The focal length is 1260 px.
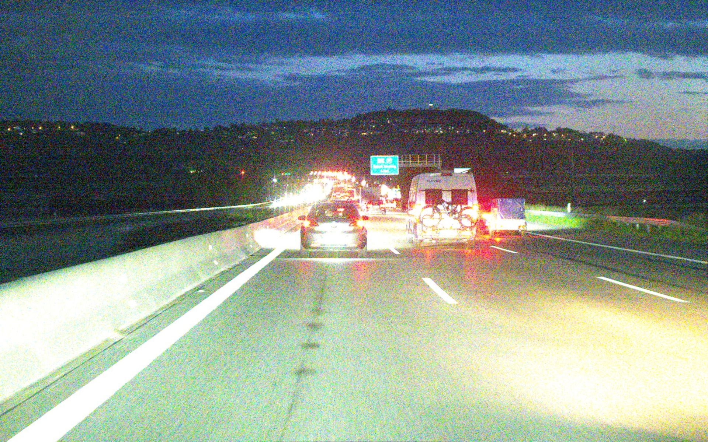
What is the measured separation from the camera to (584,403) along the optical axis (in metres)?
9.70

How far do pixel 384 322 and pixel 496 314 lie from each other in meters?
2.11

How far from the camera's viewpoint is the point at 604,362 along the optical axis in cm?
1208

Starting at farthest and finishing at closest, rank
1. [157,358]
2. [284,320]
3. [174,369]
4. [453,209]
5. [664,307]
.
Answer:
[453,209]
[664,307]
[284,320]
[157,358]
[174,369]

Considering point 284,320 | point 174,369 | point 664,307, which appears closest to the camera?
point 174,369

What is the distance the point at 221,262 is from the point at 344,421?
1665 centimetres

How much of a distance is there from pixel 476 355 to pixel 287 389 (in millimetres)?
2829

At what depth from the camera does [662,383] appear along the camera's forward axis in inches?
418

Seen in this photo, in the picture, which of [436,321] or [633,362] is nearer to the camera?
[633,362]

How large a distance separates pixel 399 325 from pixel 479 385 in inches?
199

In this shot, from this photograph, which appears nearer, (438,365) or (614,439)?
(614,439)

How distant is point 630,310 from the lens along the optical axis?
17.6 meters

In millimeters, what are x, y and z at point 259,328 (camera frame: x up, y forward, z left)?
(-1311, 14877, 1091)

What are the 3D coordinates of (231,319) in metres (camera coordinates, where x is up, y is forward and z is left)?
(-1.30, 15.99, 1.53)

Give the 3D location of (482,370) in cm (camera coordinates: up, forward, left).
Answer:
(-138, 1141, -119)

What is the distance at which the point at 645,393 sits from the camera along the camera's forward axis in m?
10.1

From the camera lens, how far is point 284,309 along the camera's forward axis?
57.3 feet

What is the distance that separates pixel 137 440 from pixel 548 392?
12.0 ft

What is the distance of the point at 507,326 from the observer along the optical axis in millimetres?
15318

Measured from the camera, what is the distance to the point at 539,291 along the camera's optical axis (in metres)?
21.2

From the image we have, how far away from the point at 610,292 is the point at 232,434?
13961mm

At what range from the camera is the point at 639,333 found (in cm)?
1463

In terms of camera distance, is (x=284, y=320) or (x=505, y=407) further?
(x=284, y=320)
